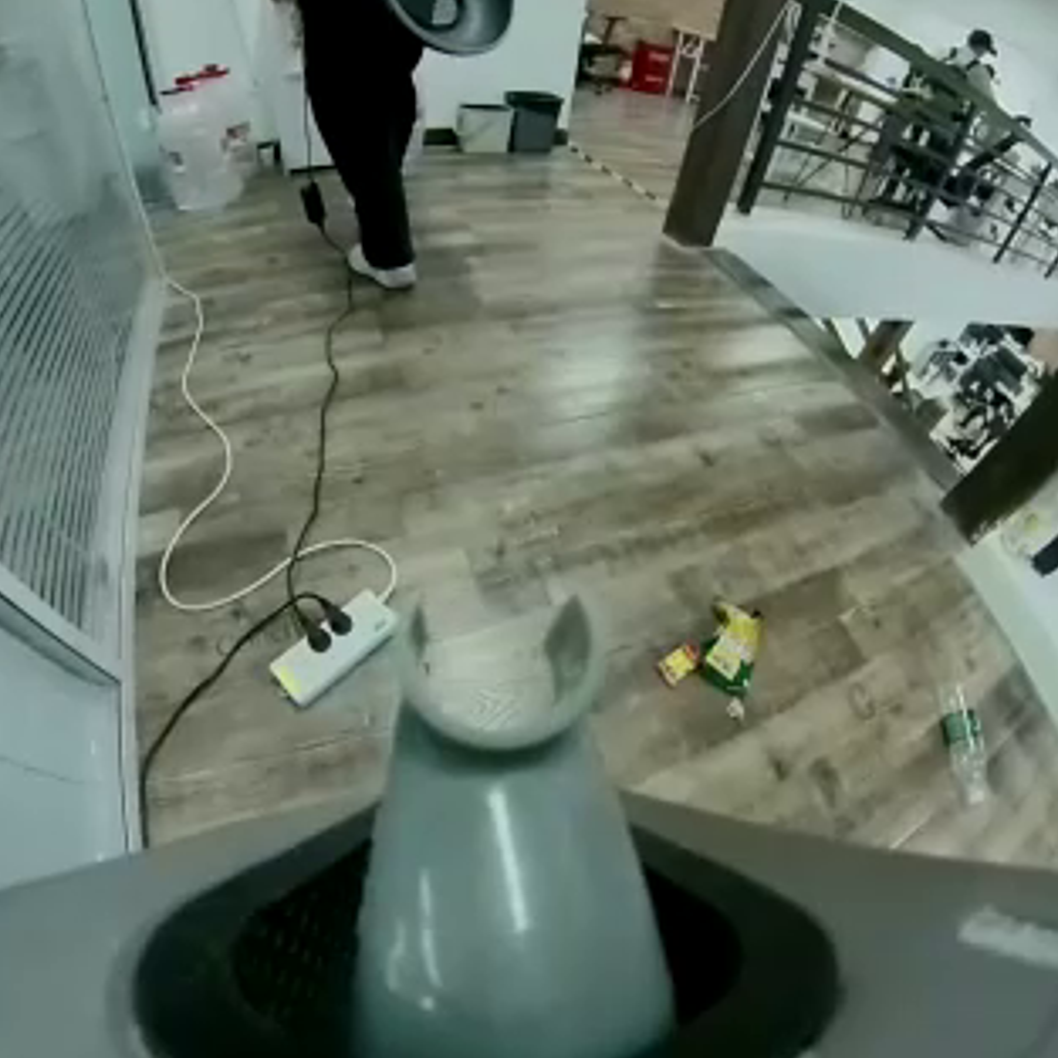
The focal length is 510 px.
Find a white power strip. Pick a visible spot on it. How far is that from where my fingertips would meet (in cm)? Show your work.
Where the fingertips would meet: pixel (491, 779), depth: about 11.0 cm
White power strip: pixel (302, 667), depth: about 73.8 cm
Ahead = object depth - fingertip depth = 73.8 - 11.0 = 62.8 cm
Right of the fingertips: about -24.0 cm
Down from the fingertips: about 13.2 cm
Straight-line distance = sqrt(ahead^2 + right^2 + down^2) = sqrt(62.8^2 + (-24.0)^2 + 13.2^2) = 68.5 cm
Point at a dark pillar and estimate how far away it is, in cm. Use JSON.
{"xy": [708, 147], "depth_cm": 142.5}
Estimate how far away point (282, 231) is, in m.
1.624
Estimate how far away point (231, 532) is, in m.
0.907
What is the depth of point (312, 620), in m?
0.793
